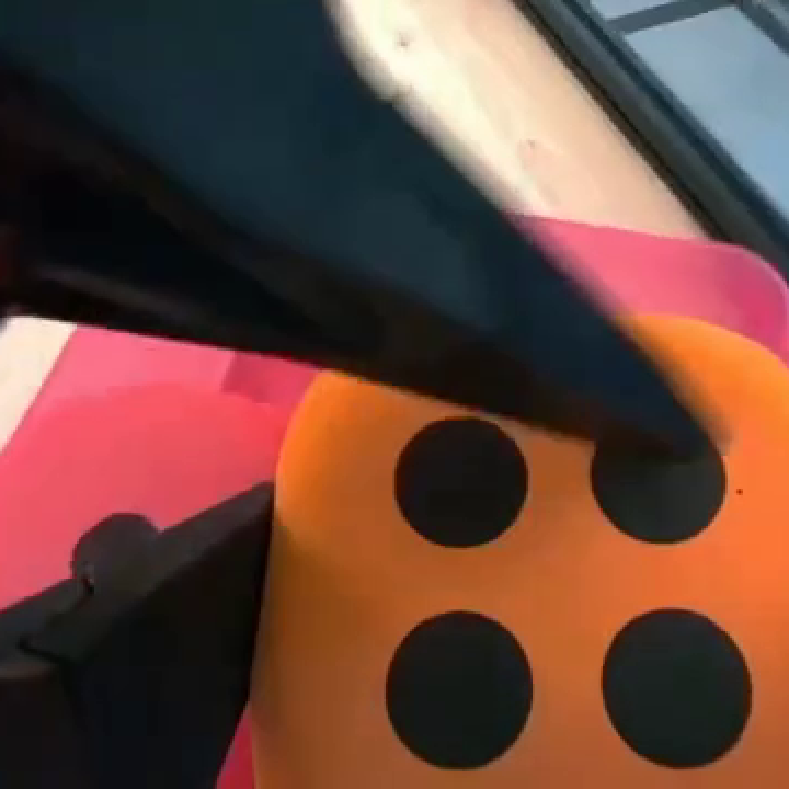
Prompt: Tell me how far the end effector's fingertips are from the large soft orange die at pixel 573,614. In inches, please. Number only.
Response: 0.9

